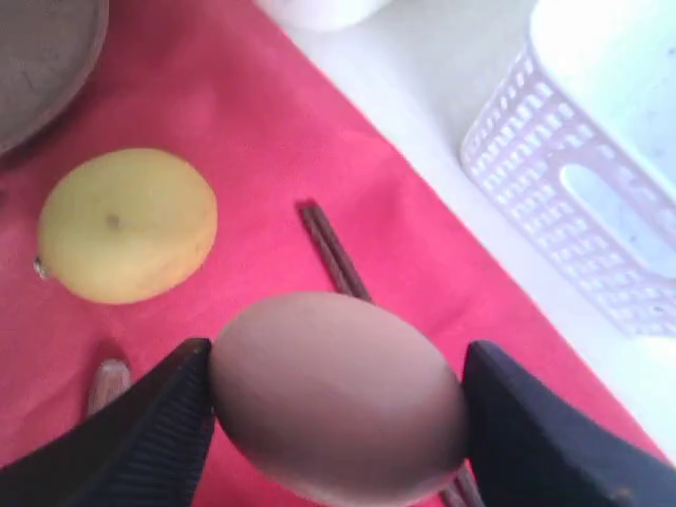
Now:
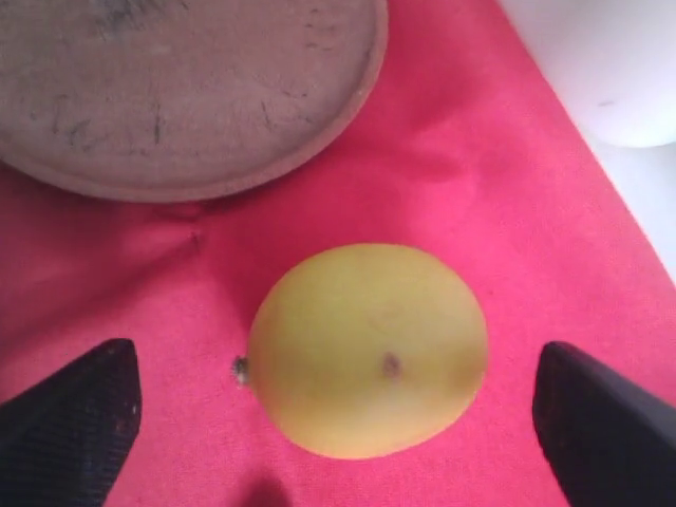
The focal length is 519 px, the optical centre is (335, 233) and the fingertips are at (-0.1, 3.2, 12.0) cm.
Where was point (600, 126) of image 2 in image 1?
[298, 17]
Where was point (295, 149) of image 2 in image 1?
[52, 102]
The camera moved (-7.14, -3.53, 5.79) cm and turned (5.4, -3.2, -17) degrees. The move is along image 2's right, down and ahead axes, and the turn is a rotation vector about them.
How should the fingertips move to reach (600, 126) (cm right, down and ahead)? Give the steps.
Match in image 1: (298, 17)
Lens distortion: small
With the camera's turn undone = (298, 17) rotated by (-5.4, 3.2, 17) degrees = (383, 74)
Parallax in x = 383 - 600 = -217 px
Pixels from centre = 383 - 335 = 48 px
Depth = (focal length × move right - pixels from centre × move ahead) / parallax = (519 × (-7.14) - 48 × 5.79) / (-217) = (-3705.66 - 277.92) / (-217) = -3983.58 / (-217) = 18.4 cm
Right of the camera = (x - centre x) × depth / focal length = (600 - 335) × 18.4 / 519 = 9.4 cm
Down from the camera = (y - centre y) × depth / focal length = (126 - 233) × 18.4 / 519 = -3.8 cm
Offset = (right, down, depth) - fingertips = (9.4, -3.8, 18.4) - (-0.1, 3.2, 12.0) = (9.5, -7.0, 6.4) cm
Between the fingers? no
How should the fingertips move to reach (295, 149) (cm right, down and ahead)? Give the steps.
Match in image 1: (52, 102)
Lens distortion: small
With the camera's turn undone = (52, 102) rotated by (-5.4, 3.2, 17) degrees = (135, 87)
Parallax in x = 135 - 295 = -160 px
Pixels from centre = 135 - 335 = -200 px
Depth = (focal length × move right - pixels from centre × move ahead) / parallax = (519 × (-7.14) - (-200) × 5.79) / (-160) = (-3705.66 - (-1158)) / (-160) = -2547.66 / (-160) = 15.9 cm
Right of the camera = (x - centre x) × depth / focal length = (295 - 335) × 15.9 / 519 = -1.2 cm
Down from the camera = (y - centre y) × depth / focal length = (149 - 233) × 15.9 / 519 = -2.6 cm
Offset = (right, down, depth) - fingertips = (-1.2, -2.6, 15.9) - (-0.1, 3.2, 12.0) = (-1.1, -5.8, 3.9) cm
Between the fingers? no
